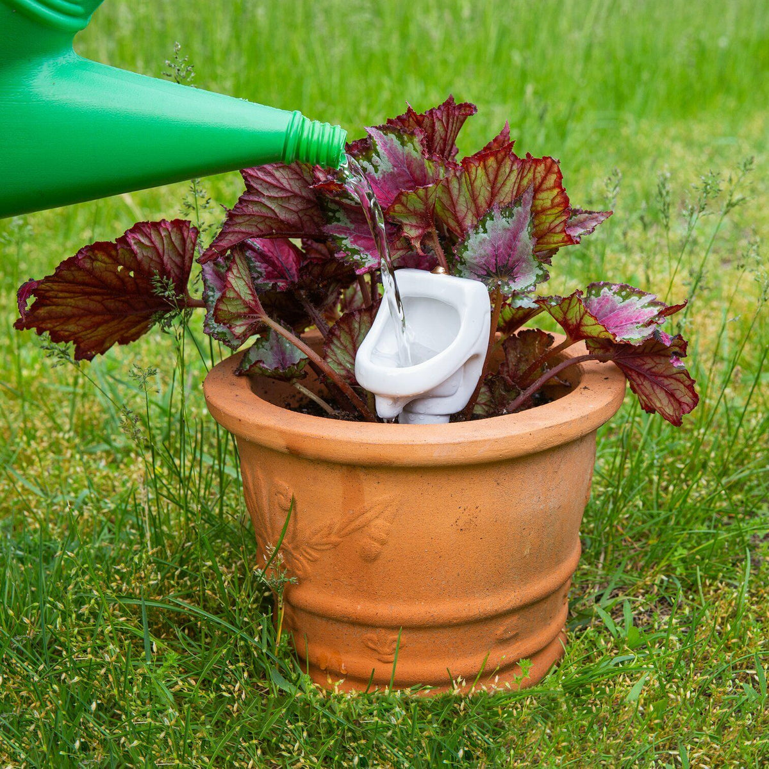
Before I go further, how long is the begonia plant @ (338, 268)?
0.398 metres.
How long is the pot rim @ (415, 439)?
0.223 metres.
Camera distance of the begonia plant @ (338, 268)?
0.882 metres.
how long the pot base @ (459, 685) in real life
0.152 metres.
